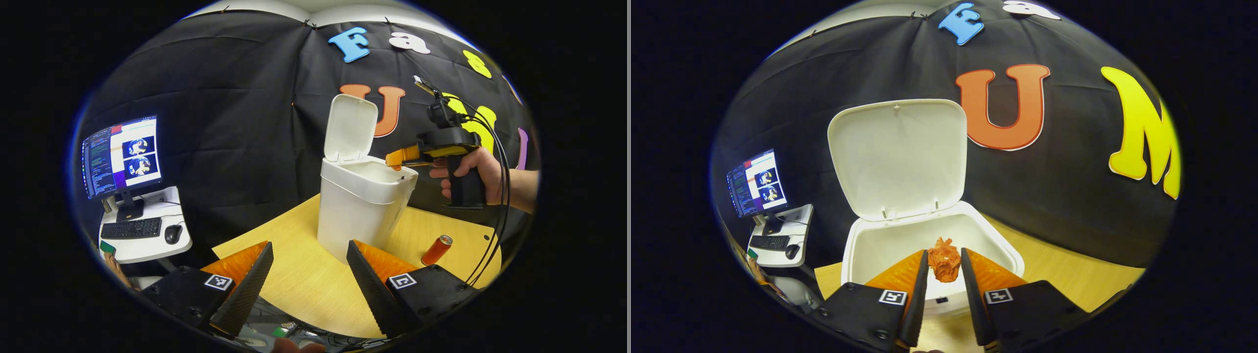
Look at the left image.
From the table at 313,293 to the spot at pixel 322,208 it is 25.9 centimeters.
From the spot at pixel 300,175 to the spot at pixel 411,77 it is 88.5 centimeters.
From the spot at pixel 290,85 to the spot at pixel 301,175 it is 61.9 centimeters.
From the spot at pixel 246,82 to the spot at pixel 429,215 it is 119.9 centimeters.
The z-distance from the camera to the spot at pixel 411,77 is 46.2 centimeters.
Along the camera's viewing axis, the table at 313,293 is 27.6 centimeters out.
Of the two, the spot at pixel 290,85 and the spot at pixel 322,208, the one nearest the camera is the spot at pixel 322,208.
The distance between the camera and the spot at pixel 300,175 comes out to 95.1 centimeters.
